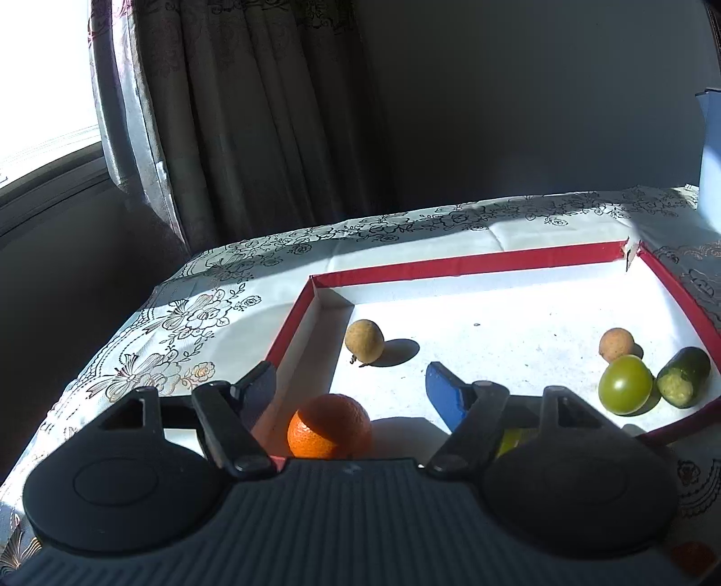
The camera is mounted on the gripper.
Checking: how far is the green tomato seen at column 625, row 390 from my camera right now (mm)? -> 131 millimeters
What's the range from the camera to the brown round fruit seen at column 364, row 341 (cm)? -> 22.4 centimeters
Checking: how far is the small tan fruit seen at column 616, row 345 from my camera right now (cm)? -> 16.3 centimeters
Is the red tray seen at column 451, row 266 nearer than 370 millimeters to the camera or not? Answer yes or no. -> yes
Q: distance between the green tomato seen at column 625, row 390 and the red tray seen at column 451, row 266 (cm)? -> 18.1 centimeters
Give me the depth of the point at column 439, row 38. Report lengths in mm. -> 905 millimeters
